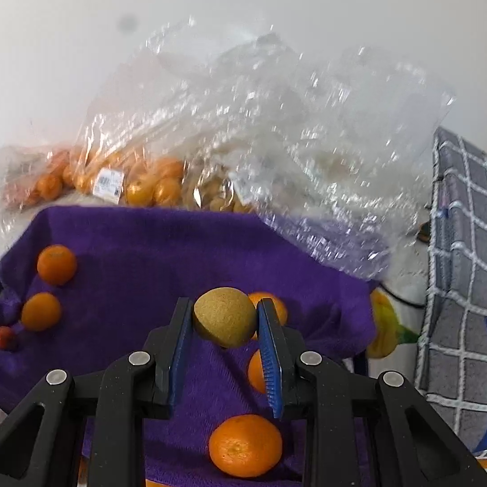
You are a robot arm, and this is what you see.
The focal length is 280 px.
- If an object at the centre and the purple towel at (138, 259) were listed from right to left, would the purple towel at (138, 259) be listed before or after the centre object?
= after
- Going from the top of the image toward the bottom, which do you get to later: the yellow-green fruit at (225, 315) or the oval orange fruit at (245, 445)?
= the oval orange fruit
